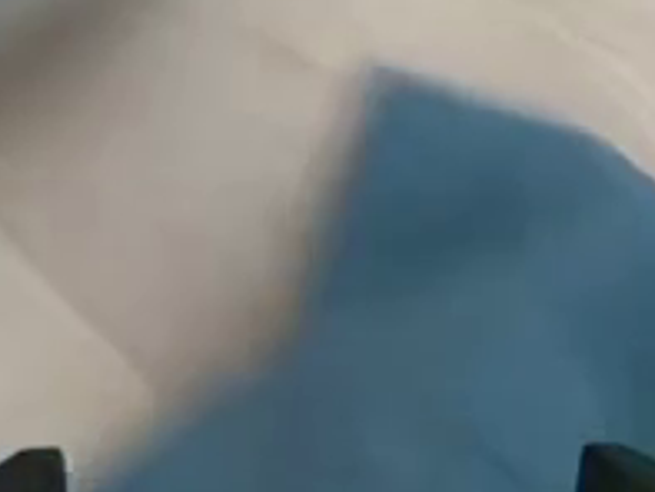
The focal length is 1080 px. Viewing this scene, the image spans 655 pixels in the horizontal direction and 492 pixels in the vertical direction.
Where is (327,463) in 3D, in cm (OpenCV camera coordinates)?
(0.0, 3.7, 18.0)

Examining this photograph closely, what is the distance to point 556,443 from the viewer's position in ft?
0.610

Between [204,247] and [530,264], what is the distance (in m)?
0.056

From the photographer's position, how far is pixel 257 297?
182 millimetres

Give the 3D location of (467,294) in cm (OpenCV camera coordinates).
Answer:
(2.3, 0.8, 18.7)

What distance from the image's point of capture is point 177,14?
0.612 feet

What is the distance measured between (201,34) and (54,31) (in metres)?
0.026

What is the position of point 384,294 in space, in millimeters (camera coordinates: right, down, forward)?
(9, 8, 185)

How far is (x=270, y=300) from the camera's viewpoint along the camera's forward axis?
18.2cm

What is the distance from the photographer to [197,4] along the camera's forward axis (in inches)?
7.36

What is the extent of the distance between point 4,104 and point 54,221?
0.073 feet

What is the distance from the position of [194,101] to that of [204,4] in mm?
17

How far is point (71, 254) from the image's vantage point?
0.595 ft

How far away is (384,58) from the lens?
19.0 centimetres

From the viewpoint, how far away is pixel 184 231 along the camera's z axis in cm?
18.2

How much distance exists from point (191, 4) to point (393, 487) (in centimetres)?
9.0

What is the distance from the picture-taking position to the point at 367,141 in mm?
188

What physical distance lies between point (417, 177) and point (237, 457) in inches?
2.24
